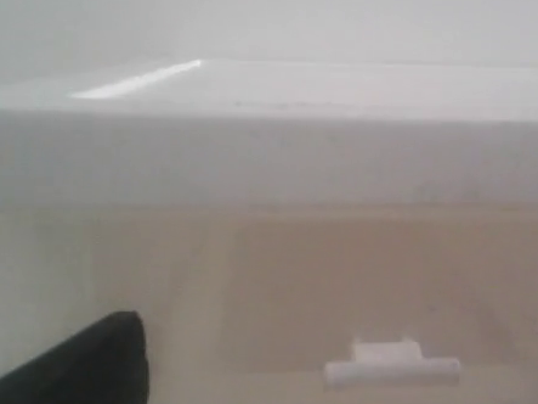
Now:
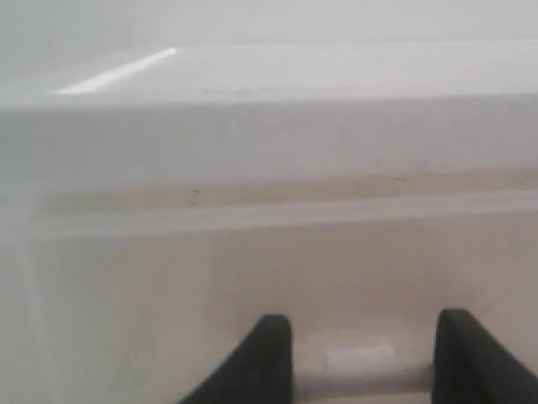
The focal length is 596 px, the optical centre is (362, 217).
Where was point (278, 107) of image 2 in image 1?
[301, 124]
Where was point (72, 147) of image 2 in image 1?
[67, 166]
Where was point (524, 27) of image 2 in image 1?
out of view
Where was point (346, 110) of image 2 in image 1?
[378, 128]
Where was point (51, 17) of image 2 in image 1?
[67, 34]
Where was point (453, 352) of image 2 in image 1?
on the gripper
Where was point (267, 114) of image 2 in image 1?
[289, 132]
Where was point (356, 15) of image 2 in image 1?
[379, 36]
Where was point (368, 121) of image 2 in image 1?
[402, 141]
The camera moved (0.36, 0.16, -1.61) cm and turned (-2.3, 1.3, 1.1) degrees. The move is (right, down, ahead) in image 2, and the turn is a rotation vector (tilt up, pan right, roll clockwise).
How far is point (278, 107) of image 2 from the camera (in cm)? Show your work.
Match in image 1: (301, 124)
Lens distortion: small
Corrected for the turn = (301, 124) rotated by (2.3, -1.3, -1.1) degrees = (285, 100)
Shift in x = 285 - 278 = 7 px, too small to triangulate
Depth: about 12.5 cm
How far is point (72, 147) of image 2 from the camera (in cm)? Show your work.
Match in image 1: (67, 166)
Lens distortion: small
Corrected for the turn = (67, 166) rotated by (2.3, -1.3, -1.1) degrees = (48, 147)
Shift in x = 48 - 72 = -24 px
Pixels from centre = 48 - 362 = -314 px
Depth = (focal length * move right - pixels from centre * move ahead) / shift = (596 * 0.36 - (-314) * (-1.61)) / (-24) = (214.56 - 505.54) / (-24) = -290.98 / (-24) = 12.1 cm
